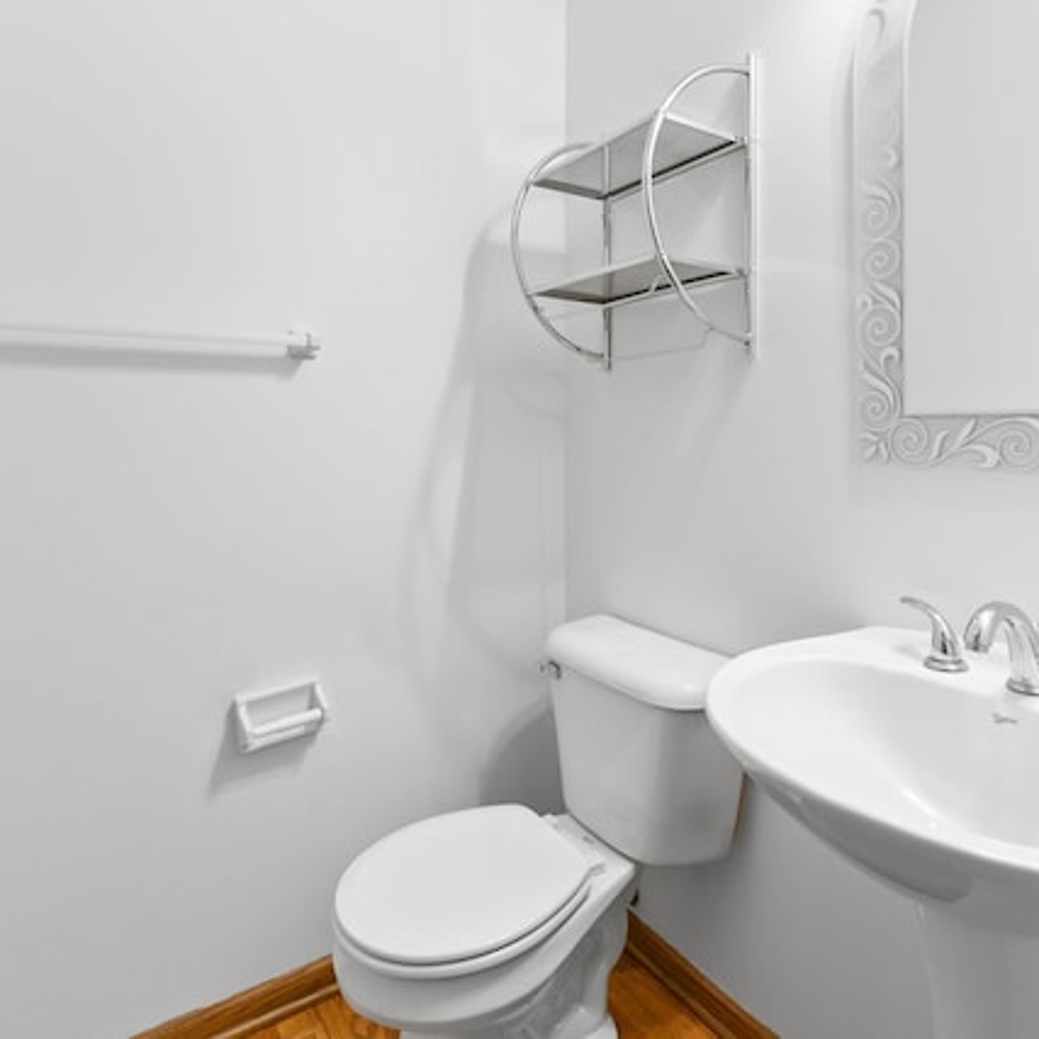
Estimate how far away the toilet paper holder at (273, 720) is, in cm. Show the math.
Edge pixels: (232, 728), (327, 700)
Real size ≈ 18.7 cm
Size in pixels = sqrt((327 - 232)^2 + (728 - 700)^2) = 99 px
Focal length ≈ 700 px
Depth = focal length * real size / size in pixels = 700 * 18.7 / 99 = 132.2 cm
